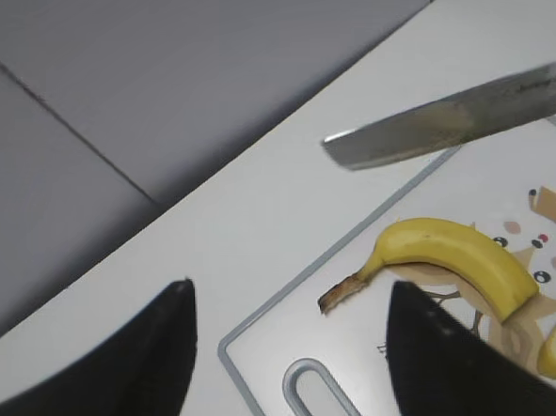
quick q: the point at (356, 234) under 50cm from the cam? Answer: yes
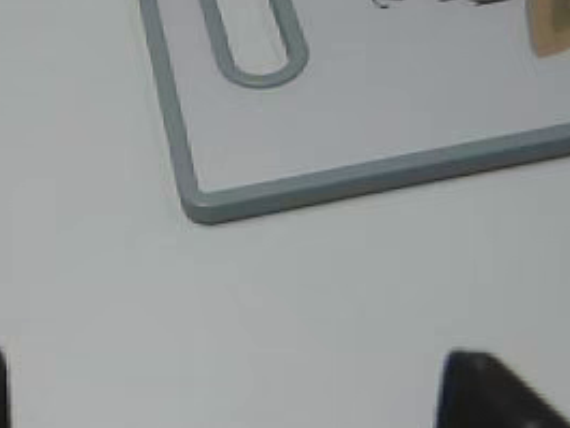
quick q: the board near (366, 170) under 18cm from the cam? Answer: no
